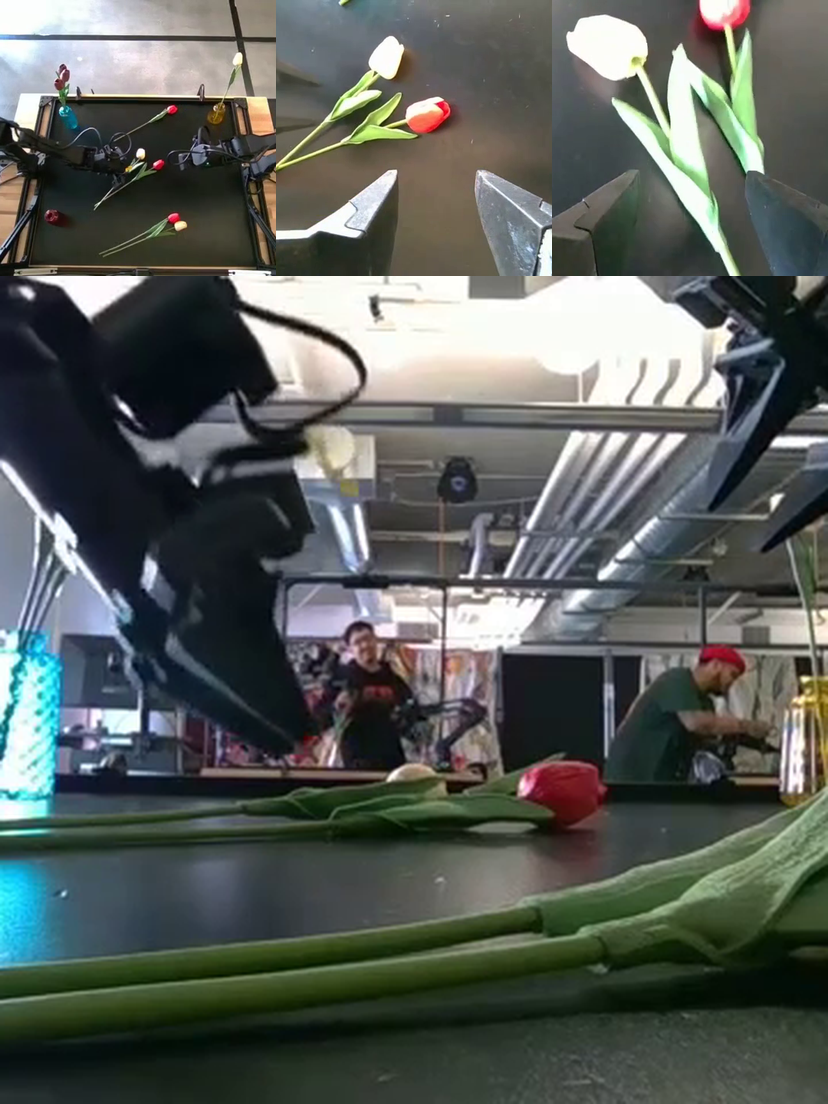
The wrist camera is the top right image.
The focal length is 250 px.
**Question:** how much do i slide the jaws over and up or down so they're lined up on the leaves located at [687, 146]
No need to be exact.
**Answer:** left 3mm and up 6mm

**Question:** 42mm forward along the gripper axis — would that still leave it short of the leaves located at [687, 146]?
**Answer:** no

